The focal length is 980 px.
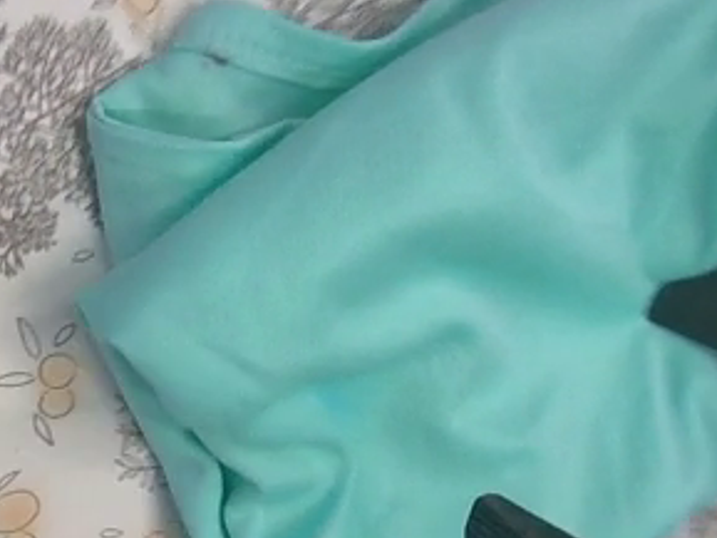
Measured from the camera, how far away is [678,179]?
30.4 centimetres

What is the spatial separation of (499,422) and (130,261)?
0.385 feet

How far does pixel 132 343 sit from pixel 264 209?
1.65 inches

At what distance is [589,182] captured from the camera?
27.5 centimetres

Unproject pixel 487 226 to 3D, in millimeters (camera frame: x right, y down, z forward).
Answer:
(31, -10, 252)

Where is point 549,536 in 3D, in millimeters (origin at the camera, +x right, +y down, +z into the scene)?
(23, 33, 122)

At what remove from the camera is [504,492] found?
0.280 metres

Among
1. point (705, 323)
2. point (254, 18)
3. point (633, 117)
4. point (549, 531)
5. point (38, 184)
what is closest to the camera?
point (549, 531)

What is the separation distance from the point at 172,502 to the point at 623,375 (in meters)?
0.143

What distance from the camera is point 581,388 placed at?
0.974ft

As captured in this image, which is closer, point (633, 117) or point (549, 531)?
point (549, 531)

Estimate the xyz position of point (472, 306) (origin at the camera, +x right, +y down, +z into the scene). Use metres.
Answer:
(0.029, 0.010, 0.262)

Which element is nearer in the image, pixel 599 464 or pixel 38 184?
pixel 38 184

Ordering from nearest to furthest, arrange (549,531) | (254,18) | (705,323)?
(549,531) → (254,18) → (705,323)

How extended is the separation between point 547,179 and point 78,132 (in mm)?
118

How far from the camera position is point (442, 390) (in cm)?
26.3

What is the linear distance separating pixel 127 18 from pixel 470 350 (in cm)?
12.1

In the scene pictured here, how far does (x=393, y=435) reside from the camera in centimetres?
26.0

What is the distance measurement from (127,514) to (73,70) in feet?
0.367

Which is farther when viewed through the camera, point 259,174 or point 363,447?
point 363,447

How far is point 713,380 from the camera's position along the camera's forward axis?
1.065ft

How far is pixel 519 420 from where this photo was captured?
0.281 metres

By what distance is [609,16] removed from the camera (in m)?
0.264
